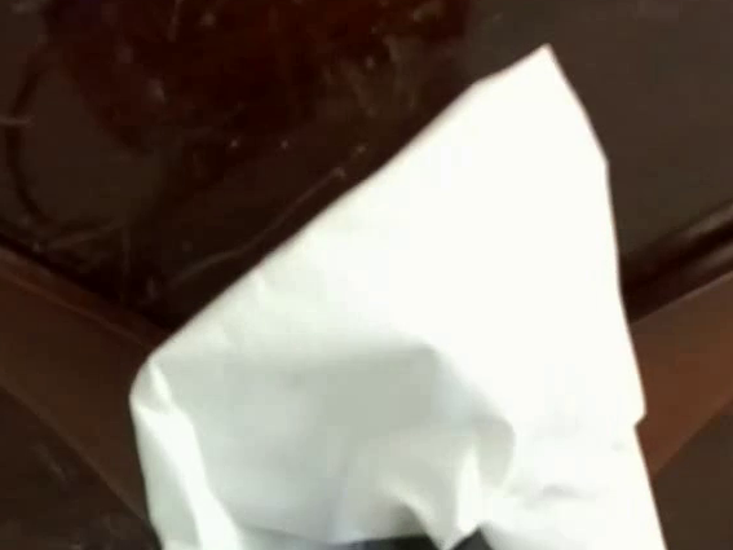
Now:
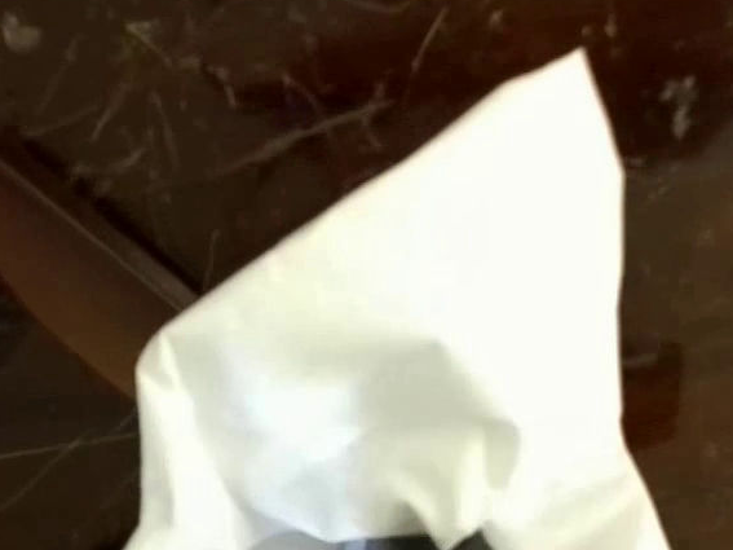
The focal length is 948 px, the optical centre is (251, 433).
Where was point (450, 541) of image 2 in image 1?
moved
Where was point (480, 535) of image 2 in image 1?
moved
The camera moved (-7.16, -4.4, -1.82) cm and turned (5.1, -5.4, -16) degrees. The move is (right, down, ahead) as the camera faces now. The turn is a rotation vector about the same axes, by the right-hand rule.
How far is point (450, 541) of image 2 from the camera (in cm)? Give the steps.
Match in image 1: it moved, so can't triangulate
Depth ≈ 14.4 cm
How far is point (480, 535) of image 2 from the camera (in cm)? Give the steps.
Match in image 1: it moved, so can't triangulate
Depth ≈ 14.4 cm
